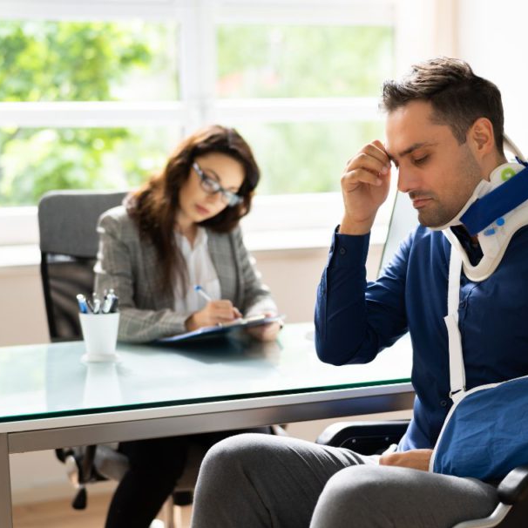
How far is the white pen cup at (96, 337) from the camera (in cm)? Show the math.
Opposite edges: (98, 313), (98, 362)
Real span ≈ 9.7 cm
Span in pixels = 362 − 313 = 49 px
Focal length ≈ 1090 px
Distance from the camera = focal length × real span / span in pixels = 1090 × 9.7 / 49 = 215.8 cm
